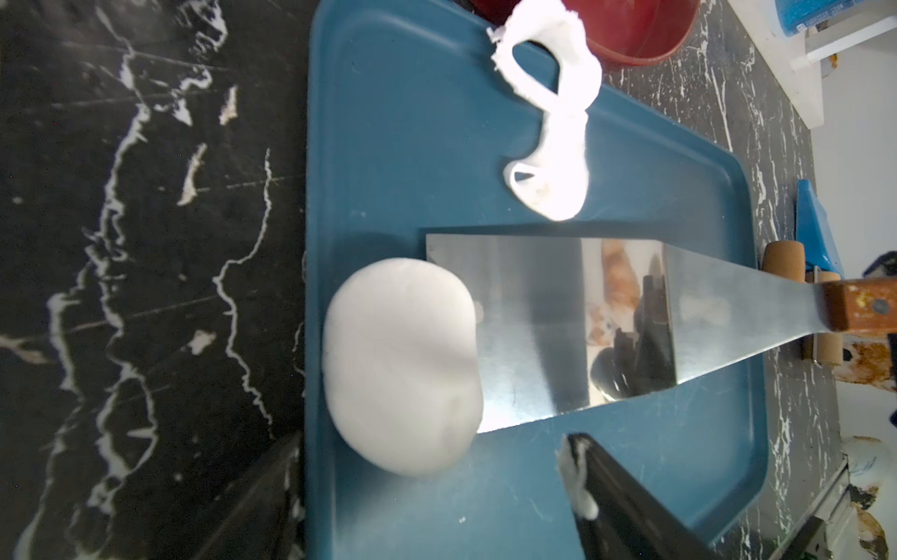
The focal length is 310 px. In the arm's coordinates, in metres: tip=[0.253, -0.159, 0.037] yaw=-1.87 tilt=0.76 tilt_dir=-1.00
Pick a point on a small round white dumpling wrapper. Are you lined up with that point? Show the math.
Small round white dumpling wrapper: at (403, 391)
Going straight down, the gripper lands at: (439, 450)
Gap right in the image ≈ -0.012 m
Gap up in the image ≈ 0.019 m
Image right, in the arm's axes = (cos(yaw), sin(yaw)) = (cos(-1.87), sin(-1.87)) = (-0.295, -0.956)
Image up, in the arm's axes = (-sin(yaw), cos(yaw)) = (0.956, -0.295)
Move = gap right * image right + gap up * image up = -0.012 * (-0.295, -0.956) + 0.019 * (0.956, -0.295) = (0.022, 0.006) m
New position = tip + move = (0.253, -0.159) + (0.022, 0.006) = (0.275, -0.153) m
Length of the move = sqrt(0.022^2 + 0.006^2) = 0.023 m
Lined up (within 0.02 m)? 0.023 >= 0.02, so no
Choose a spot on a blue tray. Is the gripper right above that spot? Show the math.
Blue tray: at (418, 123)
Going straight down, the gripper lands at: (439, 450)
Gap right in the image ≈ 0.006 m (measured in the arm's xy plane; from this camera angle, the point appears left of the landing spot)
Gap up in the image ≈ 0.111 m
Image right, in the arm's axes = (cos(yaw), sin(yaw)) = (cos(-1.87), sin(-1.87)) = (-0.295, -0.956)
Image up, in the arm's axes = (-sin(yaw), cos(yaw)) = (0.956, -0.295)
Move = gap right * image right + gap up * image up = 0.006 * (-0.295, -0.956) + 0.111 * (0.956, -0.295) = (0.104, -0.038) m
New position = tip + move = (0.253, -0.159) + (0.104, -0.038) = (0.357, -0.197) m
Length of the move = sqrt(0.104^2 + (-0.038)^2) = 0.111 m
Lined up (within 0.02 m)? 0.111 >= 0.02, so no
